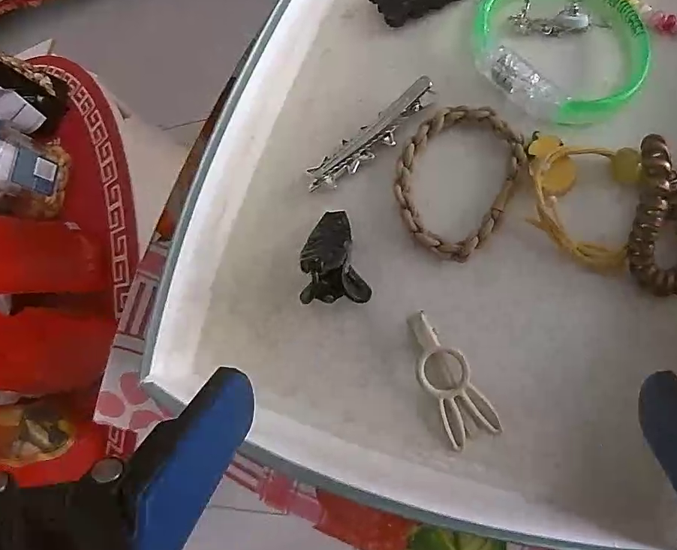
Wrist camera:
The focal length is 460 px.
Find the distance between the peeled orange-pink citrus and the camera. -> No peeled orange-pink citrus in view, so I can't say.
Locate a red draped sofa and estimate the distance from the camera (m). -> The camera can't see the red draped sofa from here.
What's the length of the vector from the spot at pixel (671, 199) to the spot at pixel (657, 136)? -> I'd say 0.029m.
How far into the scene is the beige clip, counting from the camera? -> Somewhere near 0.166m.
